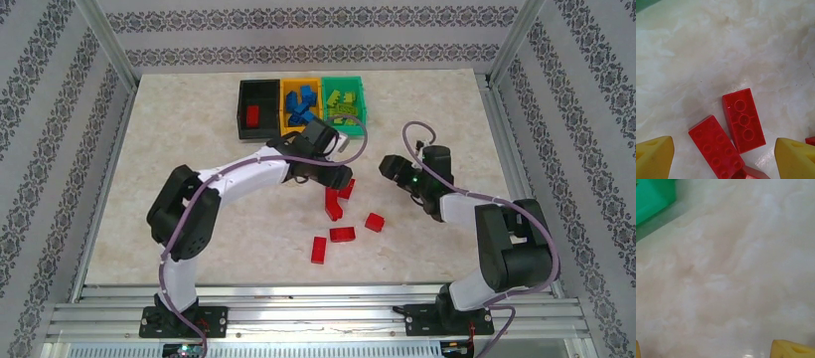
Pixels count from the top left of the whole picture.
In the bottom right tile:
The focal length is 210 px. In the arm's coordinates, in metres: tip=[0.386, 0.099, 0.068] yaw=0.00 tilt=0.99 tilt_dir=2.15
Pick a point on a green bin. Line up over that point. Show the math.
Green bin: pixel (648, 198)
Where the gripper would land: (759, 347)
Offset right in the picture ≈ -0.076 m
Offset up in the picture ≈ 0.128 m
Picture right, in the arm's axes = (cos(yaw), sin(yaw)) = (cos(0.00), sin(0.00)) = (1.000, 0.000)
Picture up, in the arm's axes = (-sin(yaw), cos(yaw)) = (0.000, 1.000)
Move = offset right × picture right + offset up × picture up = -0.076 × (1.000, 0.000) + 0.128 × (0.000, 1.000) = (-0.076, 0.128) m
New position = tip + move = (0.386, 0.099) + (-0.076, 0.128) = (0.310, 0.227) m
Length of the move = √((-0.076)² + 0.128²) = 0.149 m
Lined up to begin with (within 0.02 m)? 0.149 ≥ 0.02, so no
